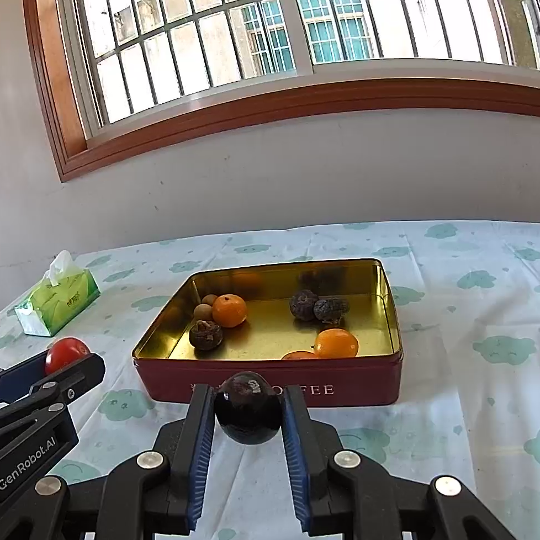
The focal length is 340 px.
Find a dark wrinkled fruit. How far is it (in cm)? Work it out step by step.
Location: (207, 333)
Edge pixels: (189, 332), (222, 338)
Apparent span = √((222 - 189)² + (338 - 332)²) = 34 px
Physical span ≈ 3.8 cm
Depth = focal length × physical span / apparent span = 340 × 3.8 / 34 = 38.0 cm
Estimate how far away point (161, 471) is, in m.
0.075
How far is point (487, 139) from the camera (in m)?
0.523
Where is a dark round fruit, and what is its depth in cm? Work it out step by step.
Location: (247, 403)
Edge pixels: (228, 379), (267, 440)
Apparent span = √((267 - 228)² + (440 - 379)²) = 72 px
Physical span ≈ 2.6 cm
Depth = focal length × physical span / apparent span = 340 × 2.6 / 72 = 12.3 cm
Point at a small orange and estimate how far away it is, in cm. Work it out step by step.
Location: (228, 311)
Edge pixels: (212, 311), (246, 311)
Apparent span = 246 - 212 = 34 px
Physical span ≈ 4.0 cm
Depth = focal length × physical span / apparent span = 340 × 4.0 / 34 = 40.0 cm
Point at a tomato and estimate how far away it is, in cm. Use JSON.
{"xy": [65, 351], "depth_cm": 18.3}
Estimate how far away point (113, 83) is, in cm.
91.8
